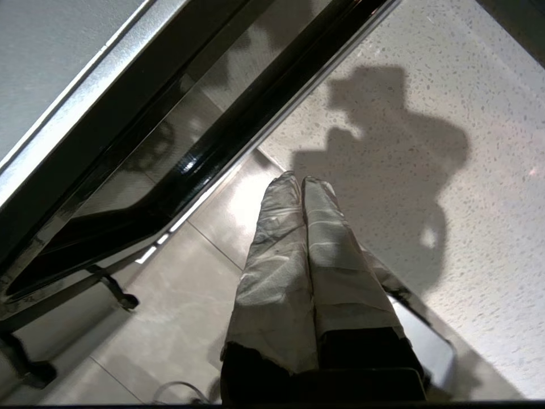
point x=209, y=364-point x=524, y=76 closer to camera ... point x=524, y=76
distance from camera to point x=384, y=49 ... 13.6 in
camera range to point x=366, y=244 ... 14.3 in
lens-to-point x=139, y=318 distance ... 51.2 in
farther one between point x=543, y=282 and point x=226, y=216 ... point x=226, y=216
